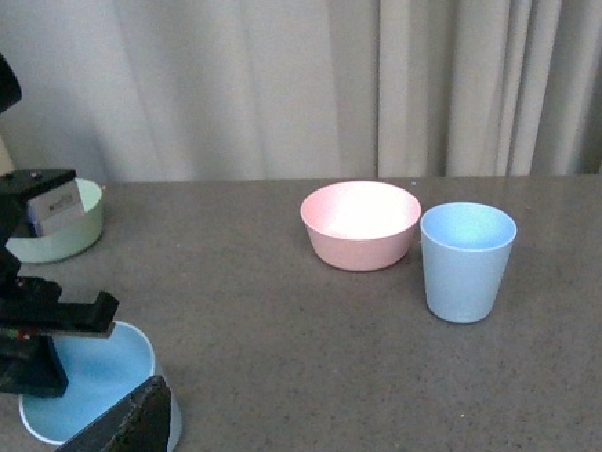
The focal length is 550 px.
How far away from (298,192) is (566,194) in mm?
336

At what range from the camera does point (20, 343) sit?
288 millimetres

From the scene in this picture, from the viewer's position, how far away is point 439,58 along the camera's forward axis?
0.66 meters

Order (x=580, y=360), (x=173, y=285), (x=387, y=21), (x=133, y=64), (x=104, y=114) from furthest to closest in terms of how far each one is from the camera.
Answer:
1. (x=104, y=114)
2. (x=133, y=64)
3. (x=387, y=21)
4. (x=173, y=285)
5. (x=580, y=360)

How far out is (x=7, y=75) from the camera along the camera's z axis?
0.25 m

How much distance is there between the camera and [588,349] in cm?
42.0

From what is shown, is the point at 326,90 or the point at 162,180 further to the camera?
the point at 162,180

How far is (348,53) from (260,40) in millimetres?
103

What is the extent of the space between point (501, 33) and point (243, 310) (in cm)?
40.7

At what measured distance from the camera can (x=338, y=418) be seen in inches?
14.91

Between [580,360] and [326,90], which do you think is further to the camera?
[326,90]

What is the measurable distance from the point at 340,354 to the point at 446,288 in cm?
10.2

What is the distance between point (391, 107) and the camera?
672 mm

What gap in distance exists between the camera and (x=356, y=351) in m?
0.44

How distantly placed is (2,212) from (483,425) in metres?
0.32

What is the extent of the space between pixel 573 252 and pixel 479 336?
0.595ft

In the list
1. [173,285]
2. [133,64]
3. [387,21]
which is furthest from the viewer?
[133,64]

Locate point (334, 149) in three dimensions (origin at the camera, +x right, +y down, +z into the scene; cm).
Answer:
(4.5, -9.7, 71.8)

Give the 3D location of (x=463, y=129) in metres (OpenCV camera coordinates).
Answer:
(0.205, -0.121, 0.686)

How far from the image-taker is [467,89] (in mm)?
656

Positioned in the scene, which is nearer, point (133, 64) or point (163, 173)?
point (133, 64)

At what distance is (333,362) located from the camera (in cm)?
42.9

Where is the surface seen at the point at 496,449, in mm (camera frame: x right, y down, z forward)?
(129, 148, 344)
